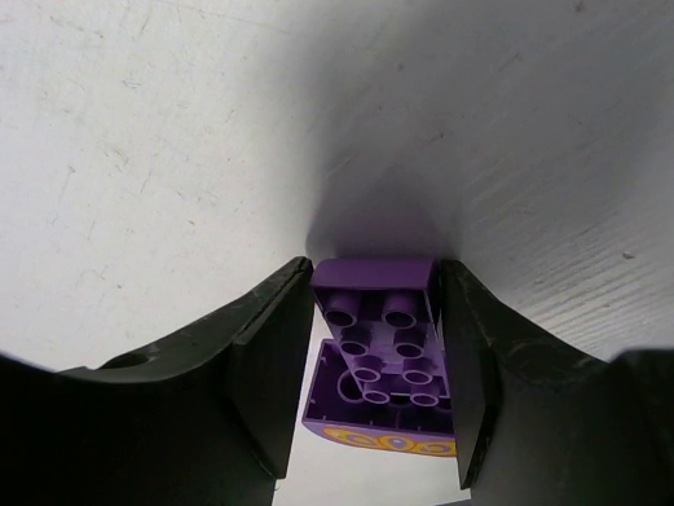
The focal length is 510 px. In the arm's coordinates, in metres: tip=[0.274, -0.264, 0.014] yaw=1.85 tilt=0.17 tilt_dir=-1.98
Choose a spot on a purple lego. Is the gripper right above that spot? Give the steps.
Purple lego: at (379, 395)
Where the gripper would land: (375, 270)
Offset right in the picture ≈ 0.004 m
Offset up in the picture ≈ -0.038 m
Picture right, in the arm's axes = (cos(yaw), sin(yaw)) = (cos(1.85), sin(1.85)) = (-0.276, 0.961)
Picture up, in the arm's axes = (-sin(yaw), cos(yaw)) = (-0.961, -0.276)
Move = offset right × picture right + offset up × picture up = 0.004 × (-0.276, 0.961) + (-0.038) × (-0.961, -0.276) = (0.035, 0.014) m
New position = tip + move = (0.274, -0.264) + (0.035, 0.014) = (0.309, -0.250) m
Length of the move = √(0.035² + 0.014²) = 0.038 m
Lined up (within 0.02 m)? 0.038 ≥ 0.02, so no
